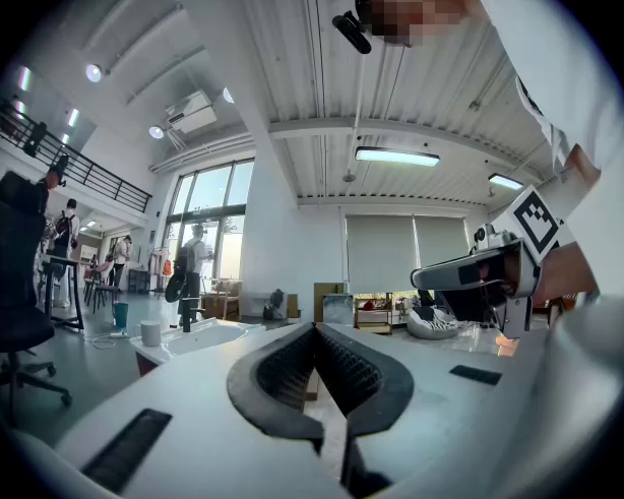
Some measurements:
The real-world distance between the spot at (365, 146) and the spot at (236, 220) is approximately 3.90 m.
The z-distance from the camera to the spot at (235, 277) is 3.84 m.
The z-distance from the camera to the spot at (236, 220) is 4.26 m.
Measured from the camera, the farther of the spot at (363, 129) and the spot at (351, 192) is the spot at (351, 192).
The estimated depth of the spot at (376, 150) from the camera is 1.70 m.
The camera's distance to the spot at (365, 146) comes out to 1.73 m.
